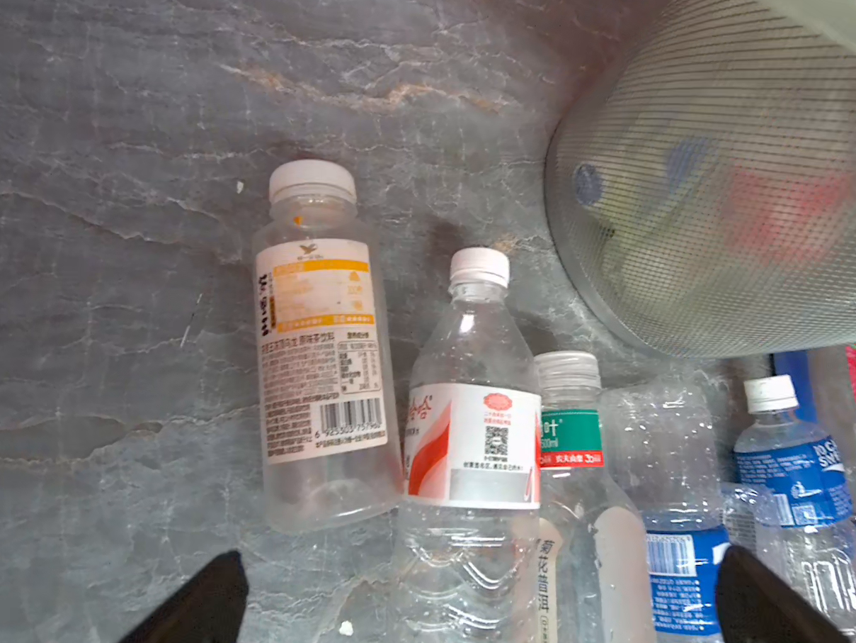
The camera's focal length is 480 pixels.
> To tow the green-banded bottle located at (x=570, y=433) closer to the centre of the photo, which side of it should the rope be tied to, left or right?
Left.
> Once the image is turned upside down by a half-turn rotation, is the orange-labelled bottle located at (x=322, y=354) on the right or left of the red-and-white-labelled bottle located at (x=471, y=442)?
Right.
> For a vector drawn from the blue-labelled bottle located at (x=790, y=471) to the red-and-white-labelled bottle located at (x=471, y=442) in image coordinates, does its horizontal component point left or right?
Left.
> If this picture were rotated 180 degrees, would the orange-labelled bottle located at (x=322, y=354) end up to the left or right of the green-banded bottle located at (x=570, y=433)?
Right.
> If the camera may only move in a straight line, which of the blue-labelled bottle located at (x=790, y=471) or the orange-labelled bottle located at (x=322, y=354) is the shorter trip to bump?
The orange-labelled bottle.
